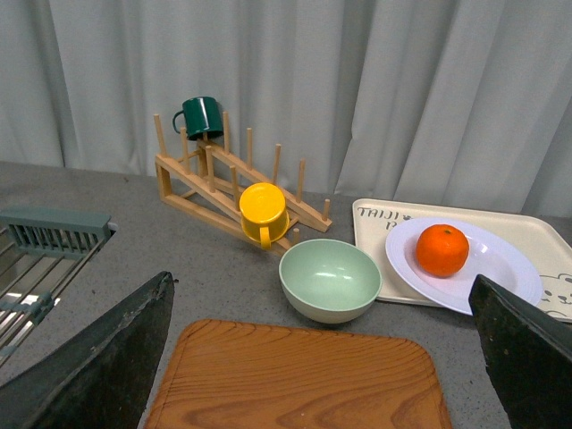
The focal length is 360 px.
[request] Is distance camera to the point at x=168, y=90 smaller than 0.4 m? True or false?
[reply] false
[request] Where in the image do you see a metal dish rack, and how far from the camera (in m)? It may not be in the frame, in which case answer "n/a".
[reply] x=41, y=260, 0.633 m
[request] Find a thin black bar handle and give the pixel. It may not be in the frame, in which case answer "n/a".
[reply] n/a
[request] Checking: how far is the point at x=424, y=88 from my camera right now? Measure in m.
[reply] 0.644
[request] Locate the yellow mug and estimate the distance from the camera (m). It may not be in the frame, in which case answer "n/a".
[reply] x=264, y=210, 0.512 m
